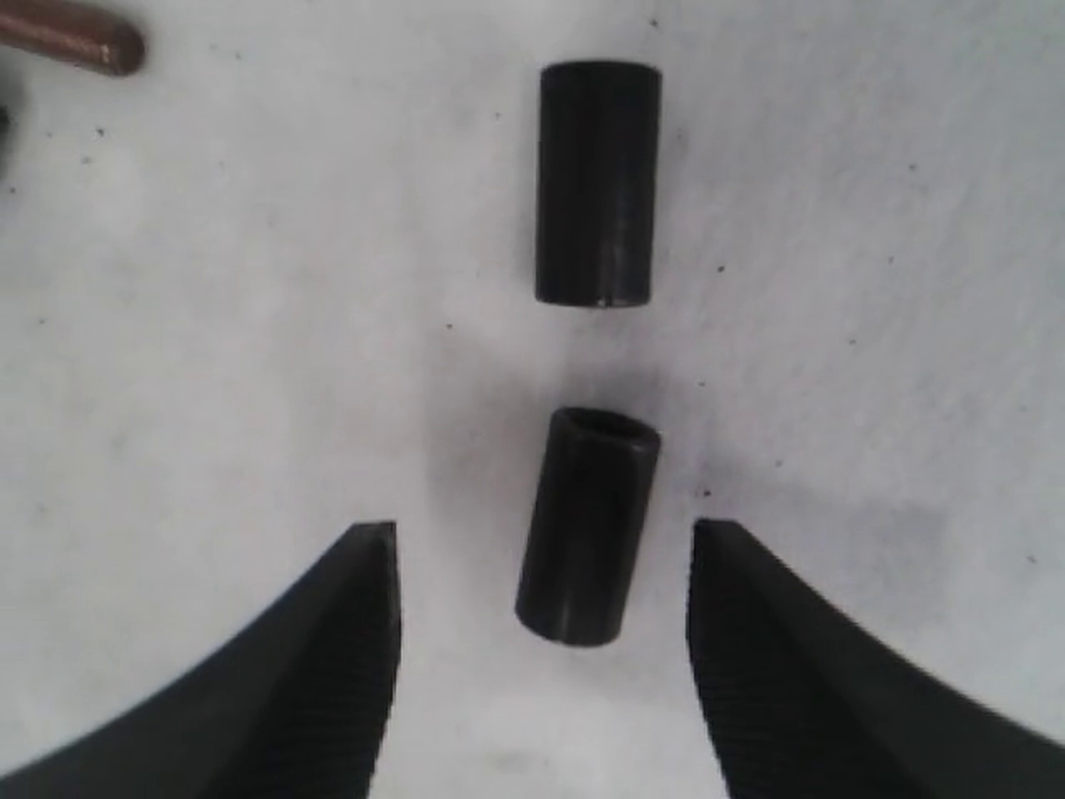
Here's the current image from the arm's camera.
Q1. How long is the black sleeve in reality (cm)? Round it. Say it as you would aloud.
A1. Four centimetres.

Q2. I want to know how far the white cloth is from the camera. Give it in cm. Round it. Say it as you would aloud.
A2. Thirteen centimetres.

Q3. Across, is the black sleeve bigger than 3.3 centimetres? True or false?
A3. False.

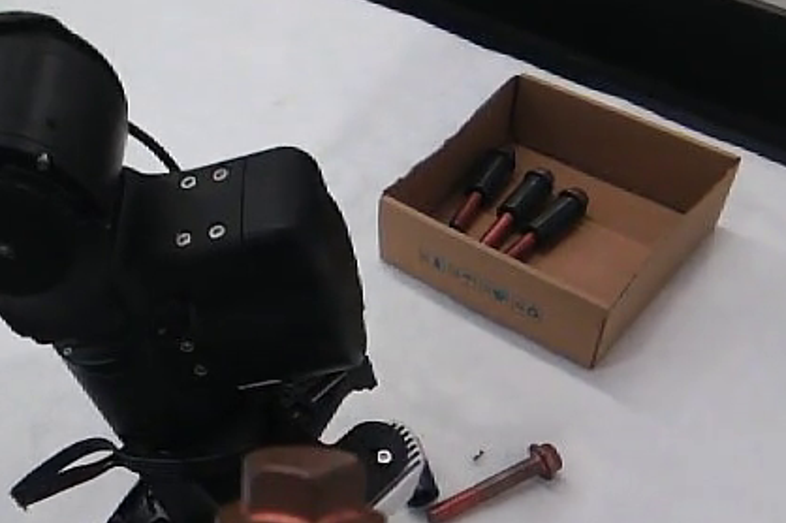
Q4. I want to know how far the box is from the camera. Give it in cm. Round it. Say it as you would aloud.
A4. Fifty-one centimetres.

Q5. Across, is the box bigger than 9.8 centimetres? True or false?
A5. True.

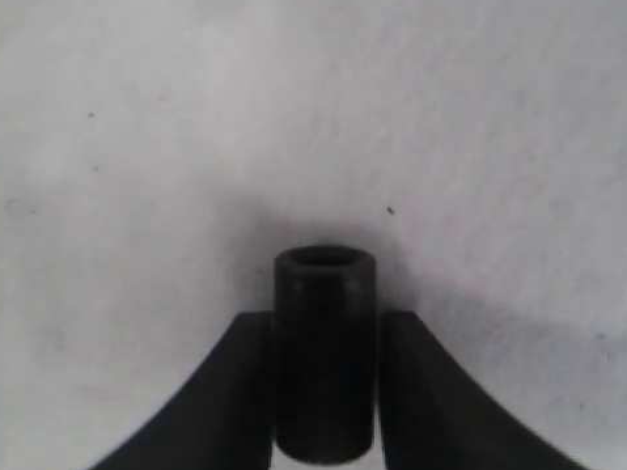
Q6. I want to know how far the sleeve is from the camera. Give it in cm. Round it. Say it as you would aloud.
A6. Ten centimetres.

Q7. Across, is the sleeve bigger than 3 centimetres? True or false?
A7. False.

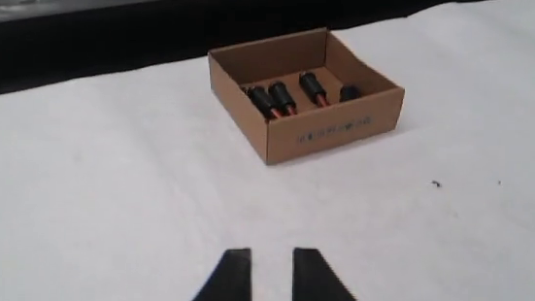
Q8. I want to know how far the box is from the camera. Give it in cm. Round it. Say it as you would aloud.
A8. Forty-five centimetres.

